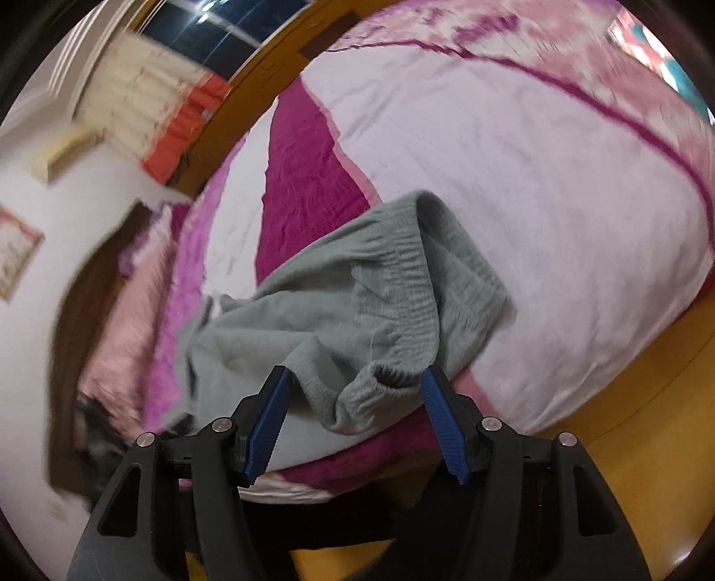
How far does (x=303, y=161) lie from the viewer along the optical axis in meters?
0.382

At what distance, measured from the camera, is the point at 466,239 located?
149 millimetres

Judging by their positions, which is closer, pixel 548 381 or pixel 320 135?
pixel 548 381

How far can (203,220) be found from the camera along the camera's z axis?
904mm

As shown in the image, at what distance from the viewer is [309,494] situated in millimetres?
211

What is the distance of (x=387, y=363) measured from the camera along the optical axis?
0.145 m

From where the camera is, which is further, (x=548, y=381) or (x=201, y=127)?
(x=201, y=127)

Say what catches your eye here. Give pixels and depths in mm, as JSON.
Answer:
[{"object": "bunched elastic waistband", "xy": [393, 286], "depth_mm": 151}]

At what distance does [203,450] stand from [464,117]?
264mm

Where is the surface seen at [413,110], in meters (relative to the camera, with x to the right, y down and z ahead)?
(0.058, -0.197, 0.233)

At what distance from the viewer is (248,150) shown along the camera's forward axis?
85.5 centimetres

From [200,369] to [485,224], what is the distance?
1.165ft

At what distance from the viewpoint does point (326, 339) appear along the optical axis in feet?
0.583

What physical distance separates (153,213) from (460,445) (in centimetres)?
233.7

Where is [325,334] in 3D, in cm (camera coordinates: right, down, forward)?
(-2.1, 2.3, 18.3)

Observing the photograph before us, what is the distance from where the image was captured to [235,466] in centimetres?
6.2

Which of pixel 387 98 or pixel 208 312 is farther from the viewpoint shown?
pixel 208 312

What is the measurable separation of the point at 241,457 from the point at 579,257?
166 millimetres
